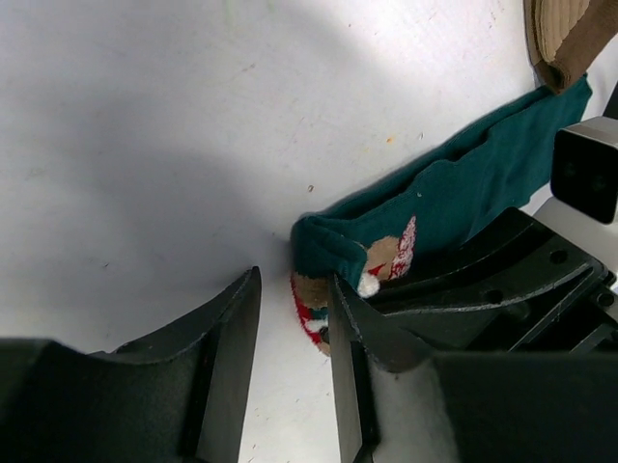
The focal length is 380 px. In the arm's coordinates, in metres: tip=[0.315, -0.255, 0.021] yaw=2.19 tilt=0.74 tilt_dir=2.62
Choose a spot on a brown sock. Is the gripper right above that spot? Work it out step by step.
Brown sock: pixel (570, 31)
Spot straight below the gripper: (274, 263)
Error right in the picture ≈ 0.173 m
Error up in the picture ≈ 0.078 m
Picture right, in the arm's axes = (cos(yaw), sin(yaw)) = (cos(2.19), sin(2.19)) = (-0.580, 0.814)
Picture up, in the arm's axes = (-sin(yaw), cos(yaw)) = (-0.814, -0.580)
Move = error right × picture right + error up × picture up = 0.173 × (-0.580, 0.814) + 0.078 × (-0.814, -0.580) = (-0.164, 0.096) m
Goal = tip + move = (0.315, -0.255) + (-0.164, 0.096) = (0.151, -0.159) m
Length of the move = √((-0.164)² + 0.096²) = 0.190 m
Lined up (within 0.02 m)? 0.190 ≥ 0.02, so no
